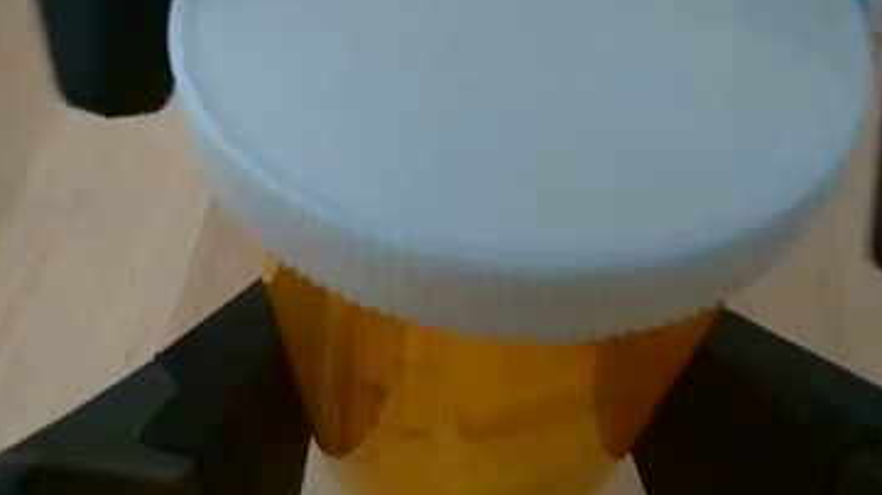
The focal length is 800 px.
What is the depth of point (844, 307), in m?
0.134
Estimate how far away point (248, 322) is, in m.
0.086
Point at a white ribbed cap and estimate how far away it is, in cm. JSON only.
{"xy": [518, 45], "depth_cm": 4.8}
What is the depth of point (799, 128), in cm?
4.5
